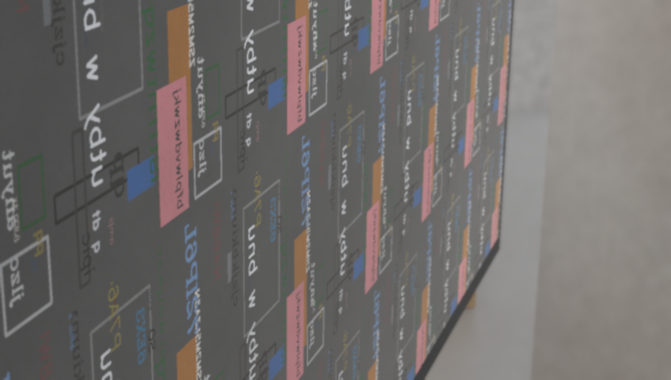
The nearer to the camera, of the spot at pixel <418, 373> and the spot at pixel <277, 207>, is the spot at pixel <277, 207>.
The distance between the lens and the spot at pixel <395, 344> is 49.9 centimetres.
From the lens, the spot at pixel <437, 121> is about 52.7 centimetres away.
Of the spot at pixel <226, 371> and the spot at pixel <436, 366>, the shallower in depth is the spot at pixel <226, 371>.
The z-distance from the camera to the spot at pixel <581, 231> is 113.6 centimetres.
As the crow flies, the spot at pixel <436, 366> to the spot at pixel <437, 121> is 217.2 centimetres.
